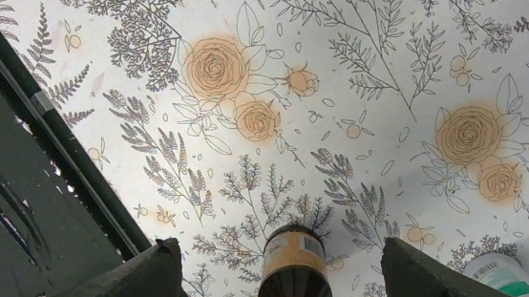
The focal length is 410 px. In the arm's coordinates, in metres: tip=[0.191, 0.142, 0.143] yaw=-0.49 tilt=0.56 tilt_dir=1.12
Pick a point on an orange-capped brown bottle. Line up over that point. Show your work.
Orange-capped brown bottle: pixel (296, 291)
Where the gripper would land: (289, 157)
Offset right in the picture ~ 0.006 m
Offset up in the picture ~ -0.057 m
Picture right, in the arm's axes = (cos(yaw), sin(yaw)) = (cos(-0.49), sin(-0.49)) = (0.882, -0.471)
Picture up, in the arm's axes = (-sin(yaw), cos(yaw)) = (0.471, 0.882)
Move = offset right * picture right + offset up * picture up = 0.006 * (0.882, -0.471) + (-0.057) * (0.471, 0.882) = (-0.022, -0.053) m
Target = tip + move = (0.191, 0.142) + (-0.022, -0.053) = (0.169, 0.089) m
Length of the move = sqrt((-0.022)**2 + (-0.053)**2) = 0.057 m
Lined up already (within 0.02 m)? 0.057 >= 0.02, so no
